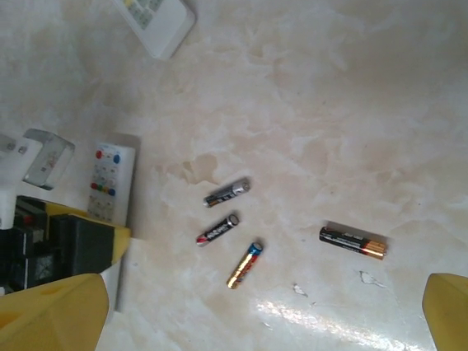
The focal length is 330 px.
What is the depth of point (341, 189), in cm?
22.2
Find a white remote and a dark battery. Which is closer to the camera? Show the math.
White remote: pixel (160, 19), depth ~ 29.4 cm
Dark battery: pixel (350, 241), depth ~ 21.1 cm
Compare the depths: 21.1 < 29.4
Closer to the camera: dark battery
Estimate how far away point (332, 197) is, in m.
0.225
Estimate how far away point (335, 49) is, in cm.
22.6
